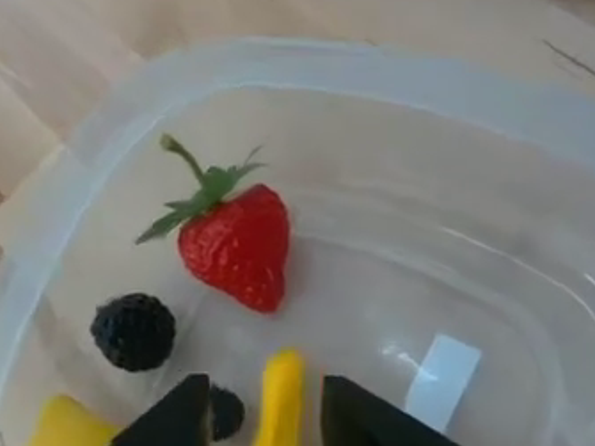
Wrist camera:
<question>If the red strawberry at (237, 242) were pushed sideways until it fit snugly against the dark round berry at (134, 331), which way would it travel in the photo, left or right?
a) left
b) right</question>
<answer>a) left</answer>
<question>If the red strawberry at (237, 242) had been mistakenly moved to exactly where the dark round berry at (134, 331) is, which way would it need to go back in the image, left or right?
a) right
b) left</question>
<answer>a) right</answer>
